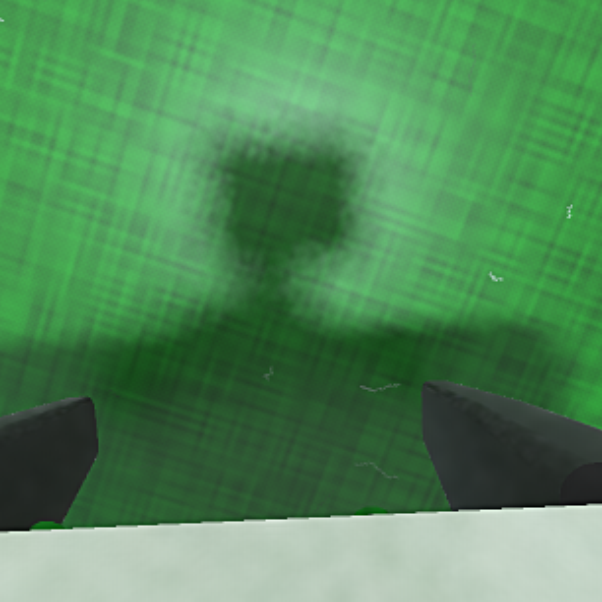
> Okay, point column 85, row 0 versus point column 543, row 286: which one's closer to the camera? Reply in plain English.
Comparing how far point column 85, row 0 and point column 543, row 286 are from the camera, the nearer is point column 85, row 0.
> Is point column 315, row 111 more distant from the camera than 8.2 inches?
Nope
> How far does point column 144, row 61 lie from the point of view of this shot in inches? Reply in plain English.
From the viewpoint of this photo, point column 144, row 61 is 3.8 inches away.
